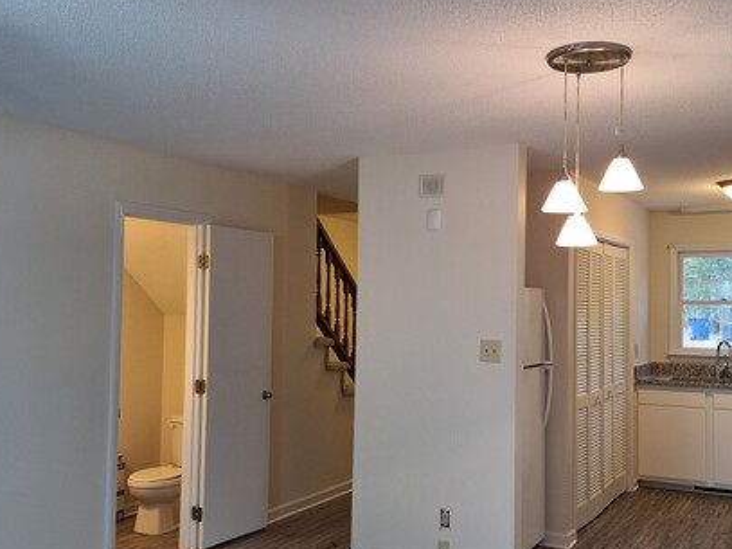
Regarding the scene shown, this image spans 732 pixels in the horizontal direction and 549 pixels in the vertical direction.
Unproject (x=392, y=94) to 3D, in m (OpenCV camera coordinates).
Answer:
(0.12, -0.75, 3.26)

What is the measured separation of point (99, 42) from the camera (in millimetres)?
2767

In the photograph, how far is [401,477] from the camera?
444cm

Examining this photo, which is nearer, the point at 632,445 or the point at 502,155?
the point at 502,155

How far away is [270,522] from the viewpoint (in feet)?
17.7

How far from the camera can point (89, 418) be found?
423 centimetres

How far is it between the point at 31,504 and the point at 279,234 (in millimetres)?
2382

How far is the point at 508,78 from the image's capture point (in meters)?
2.99

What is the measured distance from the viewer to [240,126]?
12.8 ft

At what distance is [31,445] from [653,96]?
3.31m

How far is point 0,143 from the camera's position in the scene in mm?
3857

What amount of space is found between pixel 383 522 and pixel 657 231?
157 inches

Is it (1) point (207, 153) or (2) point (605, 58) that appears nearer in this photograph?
(2) point (605, 58)

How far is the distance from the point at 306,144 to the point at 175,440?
8.95 feet

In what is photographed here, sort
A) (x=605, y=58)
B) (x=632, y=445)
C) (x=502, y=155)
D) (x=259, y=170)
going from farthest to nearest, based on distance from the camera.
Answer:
(x=632, y=445), (x=259, y=170), (x=502, y=155), (x=605, y=58)

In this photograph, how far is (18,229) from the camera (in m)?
3.92

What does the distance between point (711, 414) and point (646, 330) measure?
102cm

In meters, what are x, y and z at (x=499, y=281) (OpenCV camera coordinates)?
(0.72, 0.04, 4.14)

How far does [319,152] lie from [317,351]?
1.92 meters

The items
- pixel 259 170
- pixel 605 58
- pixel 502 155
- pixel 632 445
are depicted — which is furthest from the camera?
pixel 632 445

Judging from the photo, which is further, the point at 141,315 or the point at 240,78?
the point at 141,315

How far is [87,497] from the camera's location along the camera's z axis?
4211mm

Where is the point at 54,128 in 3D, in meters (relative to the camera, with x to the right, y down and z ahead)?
(-1.54, -0.73, 4.07)
